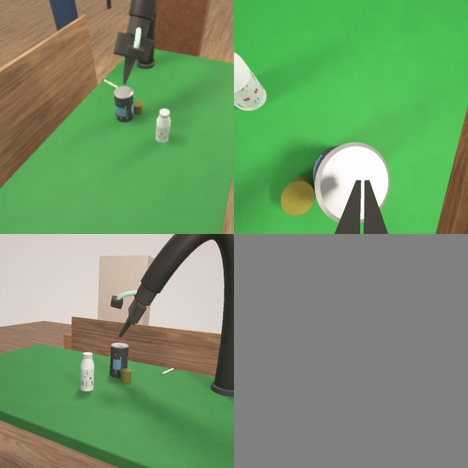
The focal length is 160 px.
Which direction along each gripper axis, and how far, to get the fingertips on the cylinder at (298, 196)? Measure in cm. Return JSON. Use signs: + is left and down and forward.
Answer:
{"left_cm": 7.6, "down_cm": 6.3, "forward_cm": 7.3}
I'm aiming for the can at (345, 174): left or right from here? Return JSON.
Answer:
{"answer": "left"}
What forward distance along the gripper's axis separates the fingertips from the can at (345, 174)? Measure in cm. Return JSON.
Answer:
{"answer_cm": 2.7}
